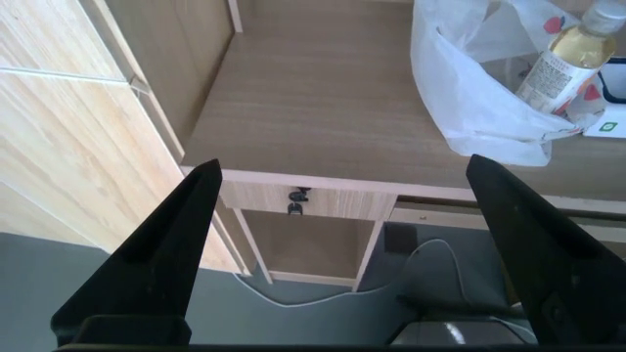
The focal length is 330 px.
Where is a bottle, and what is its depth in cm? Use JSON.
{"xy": [581, 49], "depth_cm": 37.9}
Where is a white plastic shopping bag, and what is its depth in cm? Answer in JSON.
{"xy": [457, 54], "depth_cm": 37.6}
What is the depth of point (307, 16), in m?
0.662
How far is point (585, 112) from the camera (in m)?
0.434
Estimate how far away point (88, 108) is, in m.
0.440
